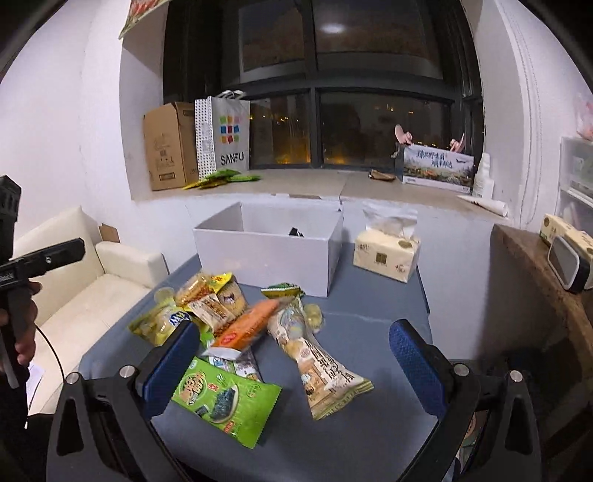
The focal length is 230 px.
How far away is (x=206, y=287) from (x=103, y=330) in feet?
2.18

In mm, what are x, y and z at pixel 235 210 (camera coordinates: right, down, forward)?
(-153, -124, 592)

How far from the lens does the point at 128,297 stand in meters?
0.82

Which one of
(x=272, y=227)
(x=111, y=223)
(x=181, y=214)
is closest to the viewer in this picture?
(x=272, y=227)

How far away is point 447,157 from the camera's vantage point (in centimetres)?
64.8

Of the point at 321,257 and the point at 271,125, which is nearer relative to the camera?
the point at 321,257

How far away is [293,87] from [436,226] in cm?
90.4

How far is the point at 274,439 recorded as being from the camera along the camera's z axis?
196mm

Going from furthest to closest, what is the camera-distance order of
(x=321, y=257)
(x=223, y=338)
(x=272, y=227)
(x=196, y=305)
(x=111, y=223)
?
(x=111, y=223), (x=272, y=227), (x=321, y=257), (x=196, y=305), (x=223, y=338)

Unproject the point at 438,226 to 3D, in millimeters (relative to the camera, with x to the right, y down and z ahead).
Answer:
(392, -80, 519)

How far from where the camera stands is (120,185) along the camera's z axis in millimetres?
817

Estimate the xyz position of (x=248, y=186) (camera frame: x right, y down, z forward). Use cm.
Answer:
(-14.9, -24.1, 74.8)

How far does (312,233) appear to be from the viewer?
22.83 inches

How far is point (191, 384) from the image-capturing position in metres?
0.23

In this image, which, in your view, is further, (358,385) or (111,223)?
(111,223)

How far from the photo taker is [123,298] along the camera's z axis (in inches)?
32.00

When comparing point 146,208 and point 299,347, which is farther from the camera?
point 146,208

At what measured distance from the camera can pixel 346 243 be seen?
24.00 inches

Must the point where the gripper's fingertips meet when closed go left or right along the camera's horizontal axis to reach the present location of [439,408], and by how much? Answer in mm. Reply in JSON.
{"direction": "right", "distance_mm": 49}

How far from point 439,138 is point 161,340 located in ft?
4.08

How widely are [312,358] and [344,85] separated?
109.0 cm

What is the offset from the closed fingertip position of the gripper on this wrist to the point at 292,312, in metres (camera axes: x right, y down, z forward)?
(0.000, 0.041, 0.187)

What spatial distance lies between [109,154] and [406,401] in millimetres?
1336

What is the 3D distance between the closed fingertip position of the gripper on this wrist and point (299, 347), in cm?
14.4

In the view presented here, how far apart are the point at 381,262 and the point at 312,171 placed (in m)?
0.69

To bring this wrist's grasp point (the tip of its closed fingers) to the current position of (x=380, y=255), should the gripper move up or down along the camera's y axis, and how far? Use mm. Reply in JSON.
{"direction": "up", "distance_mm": 39}

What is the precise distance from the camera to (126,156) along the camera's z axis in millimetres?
746
